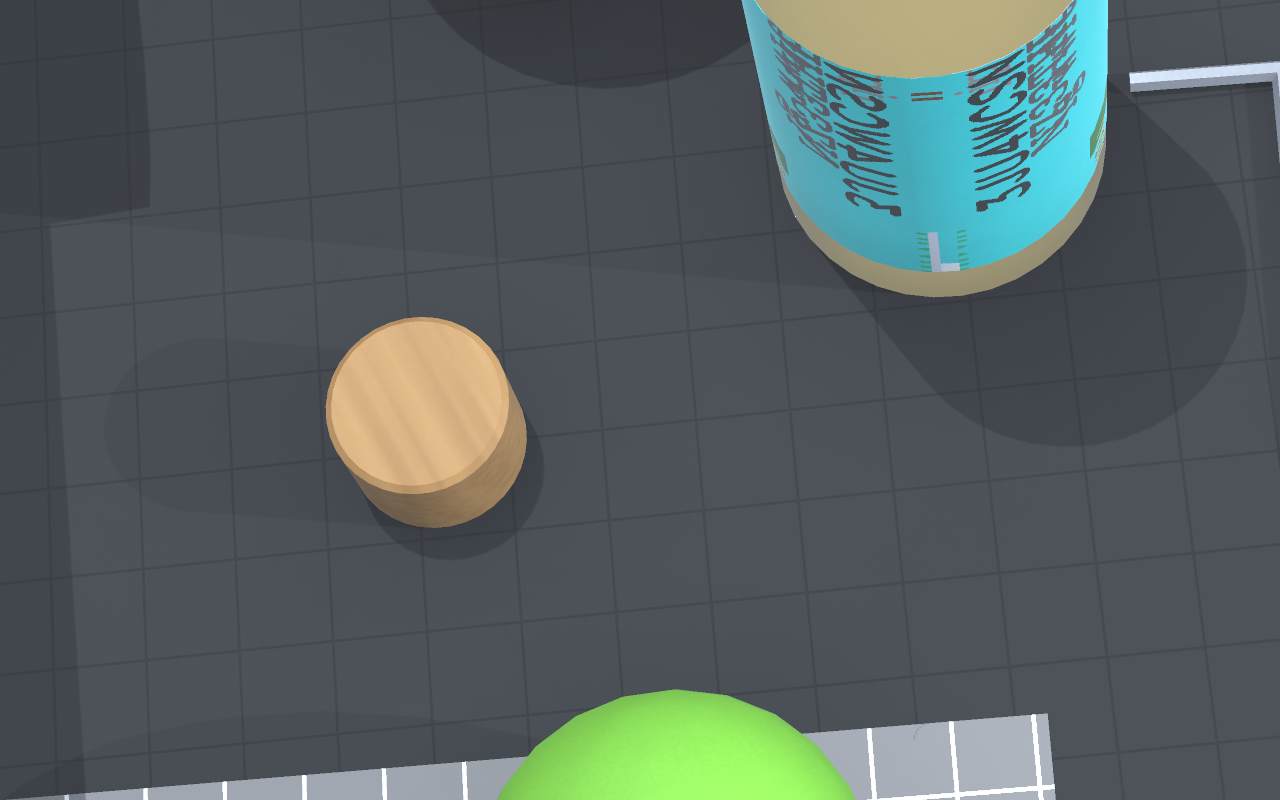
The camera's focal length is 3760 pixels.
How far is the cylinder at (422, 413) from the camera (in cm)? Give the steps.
Real size ≈ 4.1 cm
Endpoints: (369, 333), (486, 509)
Apparent size = √((486 − 369)² + (509 − 333)²) = 211 px
Distance = focal length × real size ÷ apparent size = 3760 × 4.1 ÷ 211 = 73.1 cm
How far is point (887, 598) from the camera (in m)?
0.719
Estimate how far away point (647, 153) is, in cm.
75.2
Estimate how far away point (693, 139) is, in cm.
75.2
